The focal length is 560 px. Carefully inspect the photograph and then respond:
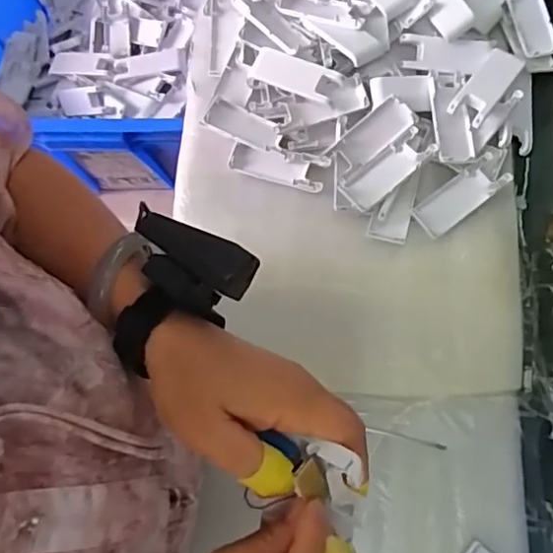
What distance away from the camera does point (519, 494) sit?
1.665 feet

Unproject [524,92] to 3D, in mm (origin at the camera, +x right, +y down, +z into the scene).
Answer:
(261, -194, 549)

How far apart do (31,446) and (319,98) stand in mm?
417

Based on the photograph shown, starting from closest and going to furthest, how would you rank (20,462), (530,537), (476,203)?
(20,462) < (530,537) < (476,203)

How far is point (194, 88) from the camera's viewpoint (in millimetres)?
617

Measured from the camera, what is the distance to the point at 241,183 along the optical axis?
0.591 metres

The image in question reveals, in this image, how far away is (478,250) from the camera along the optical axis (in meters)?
0.547

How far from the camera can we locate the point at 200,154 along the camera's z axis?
1.978 feet

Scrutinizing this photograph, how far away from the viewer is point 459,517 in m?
0.506

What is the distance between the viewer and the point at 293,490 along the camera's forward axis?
0.295 meters

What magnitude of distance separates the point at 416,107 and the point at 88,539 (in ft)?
1.545

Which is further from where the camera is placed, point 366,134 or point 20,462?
point 366,134

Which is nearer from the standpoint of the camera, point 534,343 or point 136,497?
point 136,497

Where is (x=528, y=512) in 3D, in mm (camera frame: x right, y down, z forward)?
(223, 203, 504)

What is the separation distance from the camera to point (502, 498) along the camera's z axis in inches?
19.86

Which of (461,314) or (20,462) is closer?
(20,462)

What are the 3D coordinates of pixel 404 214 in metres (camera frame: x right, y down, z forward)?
(0.131, -0.065, 0.553)

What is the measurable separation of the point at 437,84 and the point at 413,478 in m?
0.386

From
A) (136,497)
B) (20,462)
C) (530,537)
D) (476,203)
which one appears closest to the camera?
(20,462)

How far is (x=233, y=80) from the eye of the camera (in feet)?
1.947

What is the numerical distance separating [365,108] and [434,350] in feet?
0.836

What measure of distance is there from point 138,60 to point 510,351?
61.4 centimetres

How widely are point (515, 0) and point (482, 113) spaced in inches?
6.27
